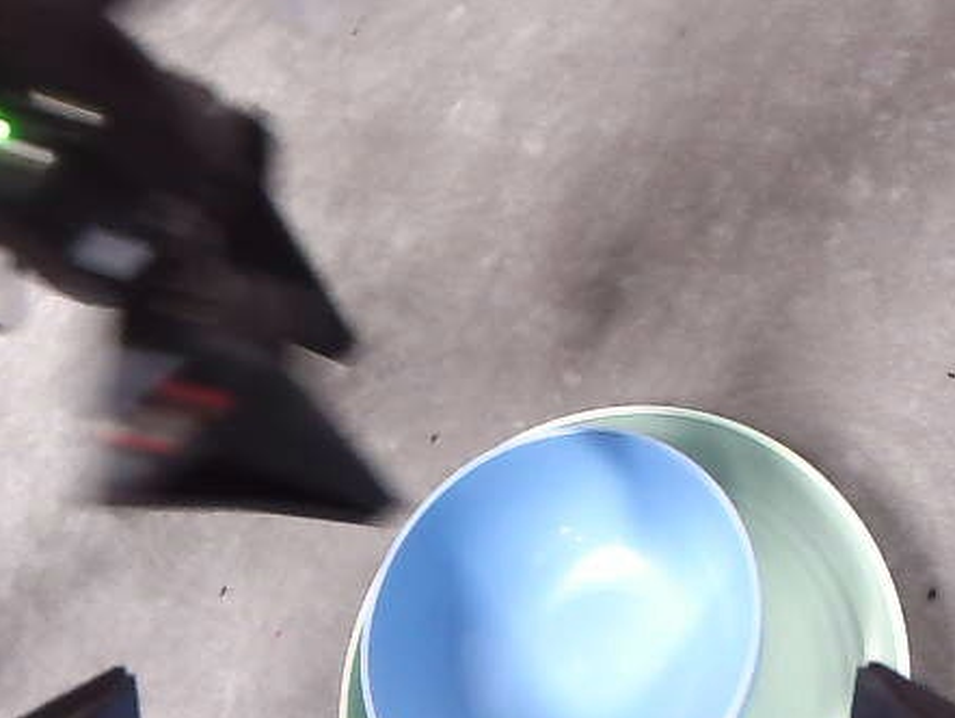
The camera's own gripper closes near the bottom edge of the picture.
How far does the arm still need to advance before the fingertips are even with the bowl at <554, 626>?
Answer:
21.5 centimeters.
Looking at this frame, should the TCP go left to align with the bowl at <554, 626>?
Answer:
No.
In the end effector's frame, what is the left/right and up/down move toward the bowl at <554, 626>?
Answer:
2.2 centimeters to the right, then 11.8 centimeters down.
